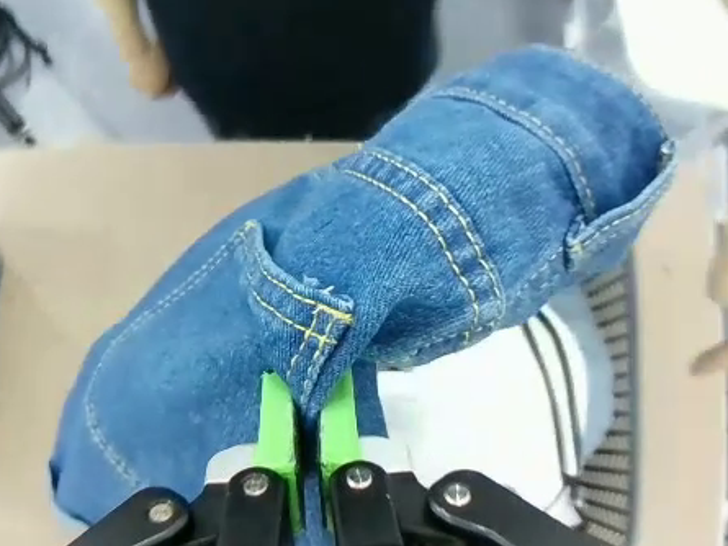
How much further away from here is point (x=342, y=33) than point (x=503, y=528)?
A: 35.1 cm
B: 50.5 cm
Answer:
B
